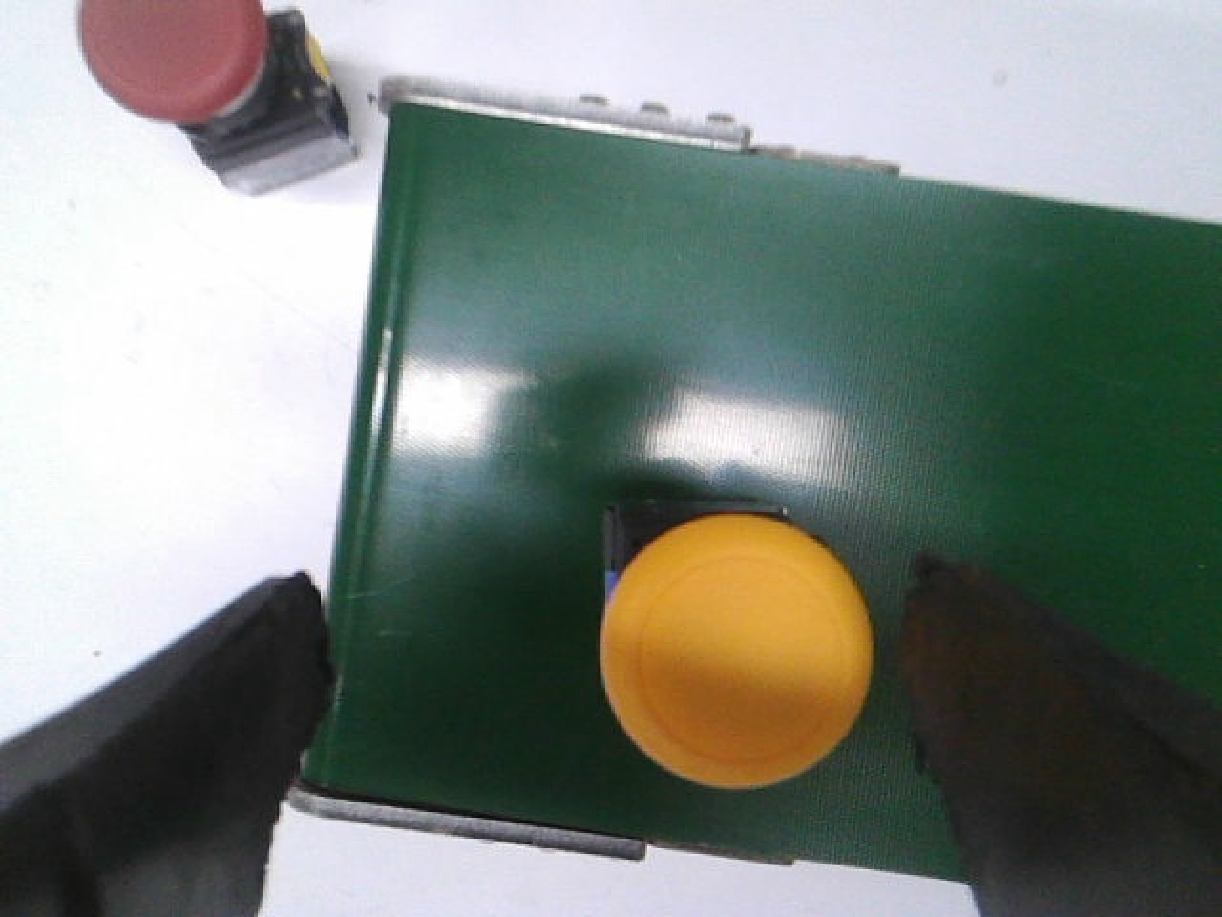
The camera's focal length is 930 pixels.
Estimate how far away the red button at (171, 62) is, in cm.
18.7
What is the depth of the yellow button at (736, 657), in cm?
12.2
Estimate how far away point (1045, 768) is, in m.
0.09
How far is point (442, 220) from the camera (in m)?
0.20
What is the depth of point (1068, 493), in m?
0.20
